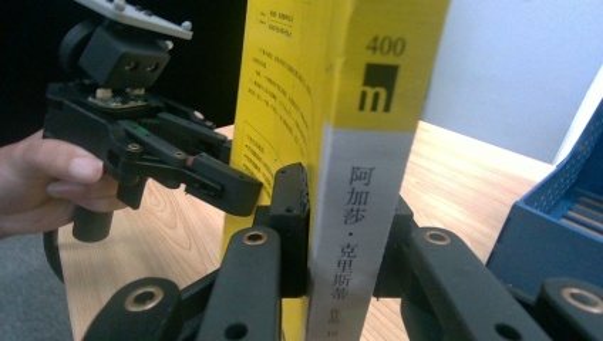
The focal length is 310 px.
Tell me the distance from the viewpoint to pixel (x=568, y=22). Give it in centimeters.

134.8

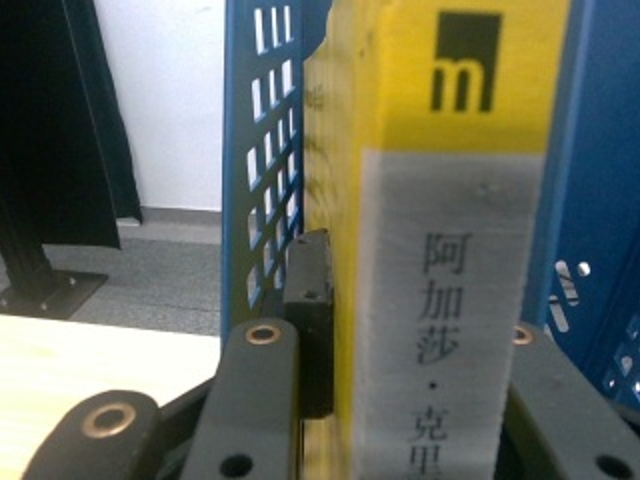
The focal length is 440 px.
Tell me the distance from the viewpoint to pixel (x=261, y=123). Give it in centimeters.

13.6

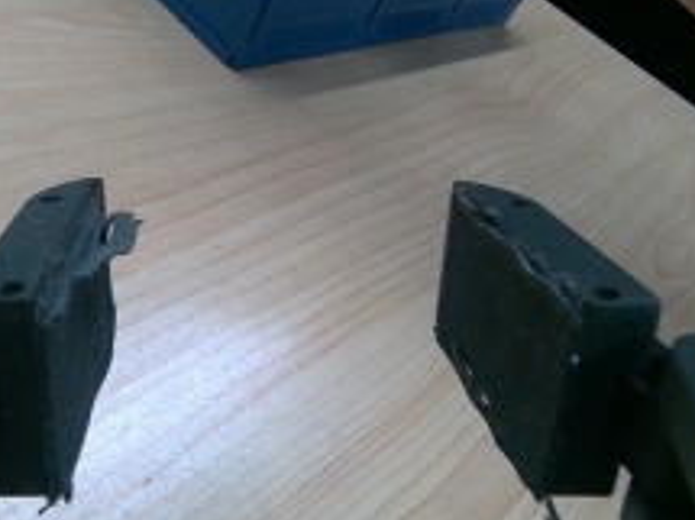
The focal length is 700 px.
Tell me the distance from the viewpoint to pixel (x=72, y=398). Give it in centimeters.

8.3

